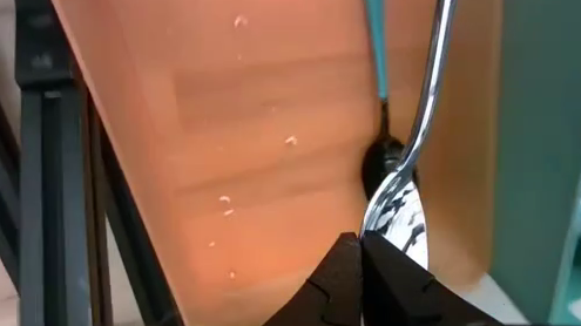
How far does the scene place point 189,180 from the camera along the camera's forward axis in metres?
0.24

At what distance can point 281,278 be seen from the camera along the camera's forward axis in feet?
0.94

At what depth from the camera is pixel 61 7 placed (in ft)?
0.52

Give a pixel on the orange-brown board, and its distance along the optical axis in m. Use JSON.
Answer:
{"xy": [248, 142], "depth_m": 0.246}

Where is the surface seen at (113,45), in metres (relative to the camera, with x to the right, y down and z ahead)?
(-0.088, -0.059, 0.199)

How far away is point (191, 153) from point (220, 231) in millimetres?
59

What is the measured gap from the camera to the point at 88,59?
0.17 metres

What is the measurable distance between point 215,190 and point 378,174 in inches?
4.42

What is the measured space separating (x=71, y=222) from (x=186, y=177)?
105 mm

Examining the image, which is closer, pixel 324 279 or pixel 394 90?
pixel 324 279

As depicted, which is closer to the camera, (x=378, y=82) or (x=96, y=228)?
(x=96, y=228)

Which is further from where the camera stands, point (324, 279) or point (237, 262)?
point (237, 262)

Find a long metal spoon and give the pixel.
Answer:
(431,77)

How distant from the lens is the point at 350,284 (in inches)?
2.82

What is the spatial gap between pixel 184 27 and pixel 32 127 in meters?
0.10

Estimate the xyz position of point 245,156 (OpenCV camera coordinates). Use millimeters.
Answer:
(-28, -4, 249)

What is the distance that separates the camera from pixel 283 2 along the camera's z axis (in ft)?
0.72

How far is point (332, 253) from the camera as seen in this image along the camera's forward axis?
0.09 metres

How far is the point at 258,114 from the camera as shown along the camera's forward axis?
0.24 meters
